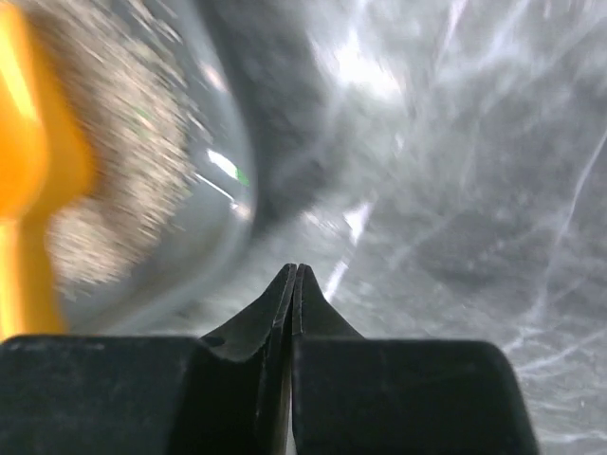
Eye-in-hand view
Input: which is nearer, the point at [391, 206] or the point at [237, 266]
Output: The point at [391, 206].
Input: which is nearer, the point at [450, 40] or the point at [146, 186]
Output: The point at [450, 40].
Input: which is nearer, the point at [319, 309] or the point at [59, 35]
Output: The point at [319, 309].
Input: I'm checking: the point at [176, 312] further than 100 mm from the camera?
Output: Yes.
